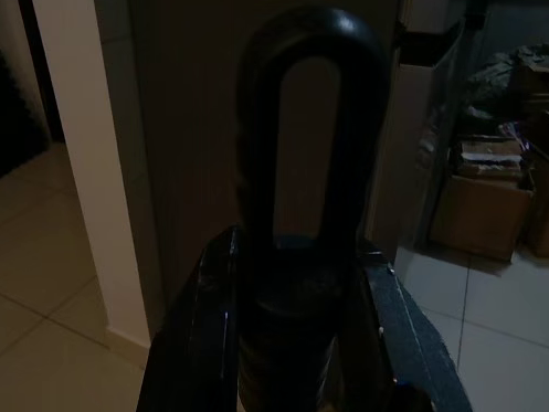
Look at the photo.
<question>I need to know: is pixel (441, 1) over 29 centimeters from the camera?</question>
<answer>yes</answer>
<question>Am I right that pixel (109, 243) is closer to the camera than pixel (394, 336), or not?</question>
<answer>no</answer>
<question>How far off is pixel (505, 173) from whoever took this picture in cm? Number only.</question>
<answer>129.2</answer>
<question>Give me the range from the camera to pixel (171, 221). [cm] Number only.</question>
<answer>86.9</answer>
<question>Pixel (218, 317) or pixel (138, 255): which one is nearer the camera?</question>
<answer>pixel (218, 317)</answer>
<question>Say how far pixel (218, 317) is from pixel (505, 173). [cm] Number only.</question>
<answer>139.8</answer>
